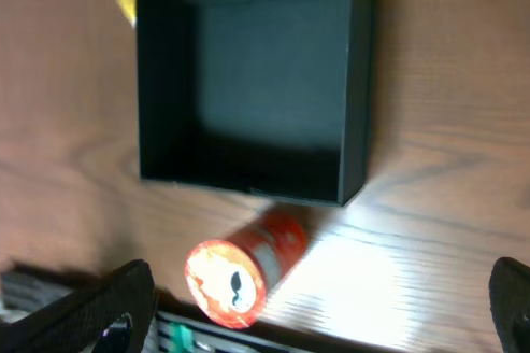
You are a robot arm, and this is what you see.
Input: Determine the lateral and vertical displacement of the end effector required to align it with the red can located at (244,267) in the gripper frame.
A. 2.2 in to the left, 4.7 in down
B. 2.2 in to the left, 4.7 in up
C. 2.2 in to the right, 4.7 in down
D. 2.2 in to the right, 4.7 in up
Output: A.
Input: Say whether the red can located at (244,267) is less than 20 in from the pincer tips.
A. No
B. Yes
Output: B.
